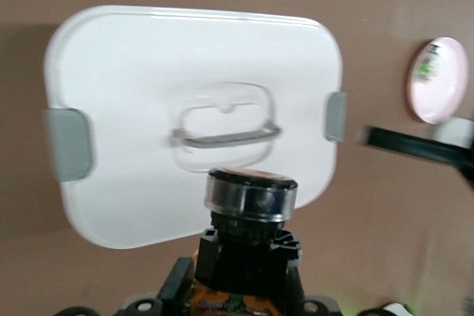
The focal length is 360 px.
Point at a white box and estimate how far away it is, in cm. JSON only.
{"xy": [190, 95], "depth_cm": 36.4}
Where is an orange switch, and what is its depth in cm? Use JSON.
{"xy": [246, 207], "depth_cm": 12.6}
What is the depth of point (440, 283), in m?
1.022
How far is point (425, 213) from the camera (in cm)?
89.2
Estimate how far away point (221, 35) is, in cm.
36.3
